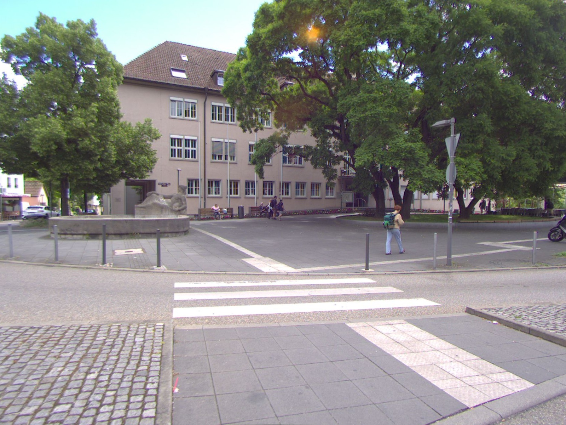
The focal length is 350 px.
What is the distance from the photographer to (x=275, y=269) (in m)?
8.50

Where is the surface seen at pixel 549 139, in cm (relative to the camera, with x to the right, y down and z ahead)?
(1329, -353, 1769)

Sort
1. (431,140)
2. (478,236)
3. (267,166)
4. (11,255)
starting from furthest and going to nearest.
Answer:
(267,166), (431,140), (478,236), (11,255)

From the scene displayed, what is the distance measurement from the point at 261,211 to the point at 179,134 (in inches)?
397

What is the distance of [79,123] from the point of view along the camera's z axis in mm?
18640

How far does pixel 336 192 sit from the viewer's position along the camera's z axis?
39827 mm

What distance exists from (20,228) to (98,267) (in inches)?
483

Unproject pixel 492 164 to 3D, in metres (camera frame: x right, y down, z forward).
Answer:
(9.97, -2.21, 16.84)

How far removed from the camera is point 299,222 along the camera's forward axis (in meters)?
20.6

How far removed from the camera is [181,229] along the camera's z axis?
1472 cm

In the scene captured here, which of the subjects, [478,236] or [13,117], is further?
[13,117]

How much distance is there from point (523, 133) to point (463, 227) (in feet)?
17.2

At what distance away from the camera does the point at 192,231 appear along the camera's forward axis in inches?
593

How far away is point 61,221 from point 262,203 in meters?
18.7

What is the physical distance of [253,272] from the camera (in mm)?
8117

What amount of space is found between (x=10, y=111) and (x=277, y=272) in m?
20.3

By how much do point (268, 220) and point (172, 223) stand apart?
8700 mm

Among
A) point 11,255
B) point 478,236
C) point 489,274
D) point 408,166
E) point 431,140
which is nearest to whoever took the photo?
point 489,274

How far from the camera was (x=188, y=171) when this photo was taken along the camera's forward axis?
32.1 metres

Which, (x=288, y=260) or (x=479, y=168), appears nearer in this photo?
(x=288, y=260)

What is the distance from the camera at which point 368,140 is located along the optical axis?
17.2 metres

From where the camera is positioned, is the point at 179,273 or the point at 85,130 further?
the point at 85,130

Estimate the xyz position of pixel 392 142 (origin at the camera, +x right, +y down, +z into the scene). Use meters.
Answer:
(5.11, -3.15, 16.42)
